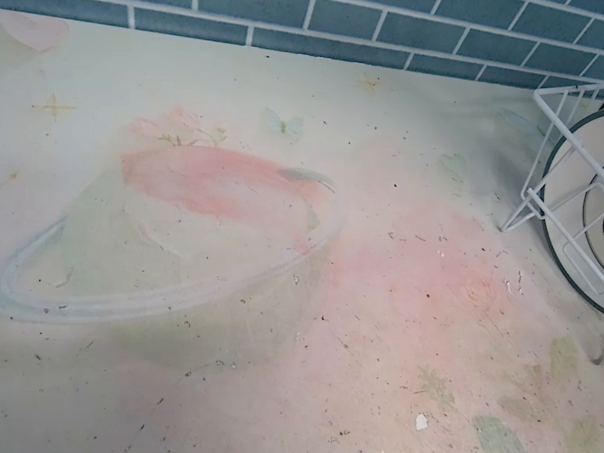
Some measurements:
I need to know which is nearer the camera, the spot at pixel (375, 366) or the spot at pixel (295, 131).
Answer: the spot at pixel (375, 366)
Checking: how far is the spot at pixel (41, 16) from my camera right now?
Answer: 42.5 cm
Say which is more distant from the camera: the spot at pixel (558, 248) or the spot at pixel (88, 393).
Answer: the spot at pixel (558, 248)
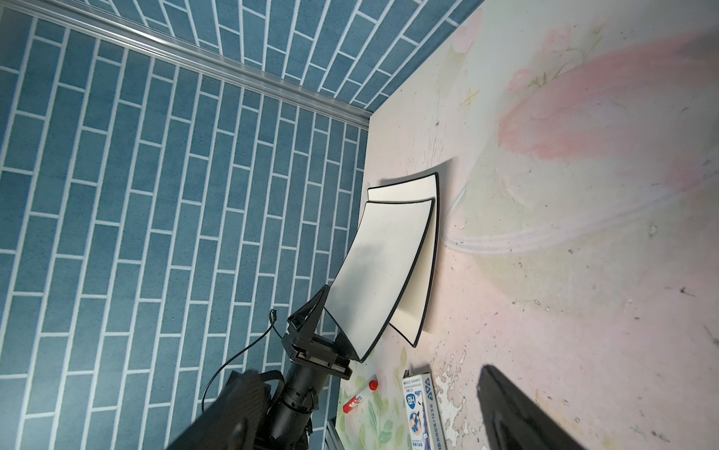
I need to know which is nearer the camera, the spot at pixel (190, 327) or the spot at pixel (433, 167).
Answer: the spot at pixel (433, 167)
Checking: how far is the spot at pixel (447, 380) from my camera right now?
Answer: 30.5 cm
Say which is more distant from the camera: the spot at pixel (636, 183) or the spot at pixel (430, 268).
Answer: the spot at pixel (430, 268)
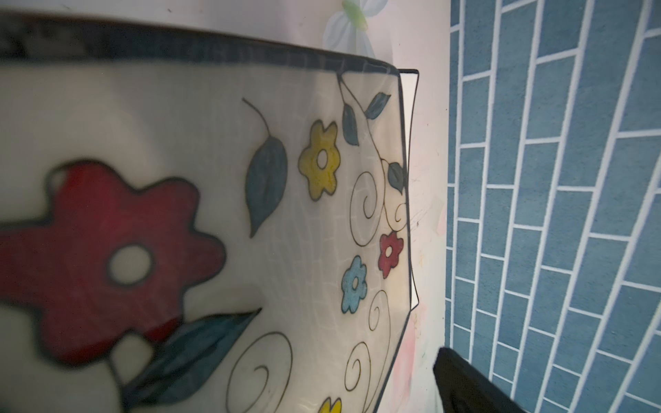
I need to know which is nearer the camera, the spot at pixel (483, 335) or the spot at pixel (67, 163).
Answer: the spot at pixel (67, 163)
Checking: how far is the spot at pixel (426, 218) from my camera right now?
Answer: 34.5 cm
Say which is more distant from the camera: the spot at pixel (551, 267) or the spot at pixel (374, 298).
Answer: the spot at pixel (551, 267)
